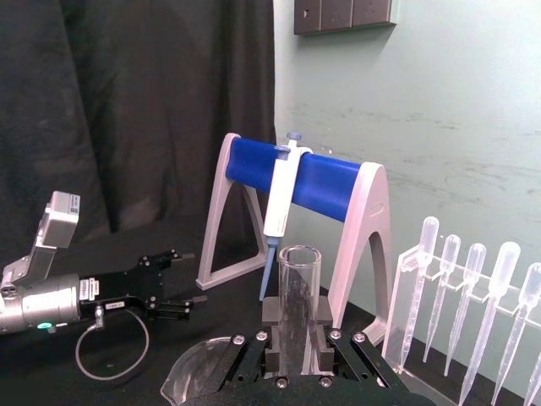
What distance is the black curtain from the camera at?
76.4 centimetres
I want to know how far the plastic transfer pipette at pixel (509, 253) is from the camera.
27.9 centimetres
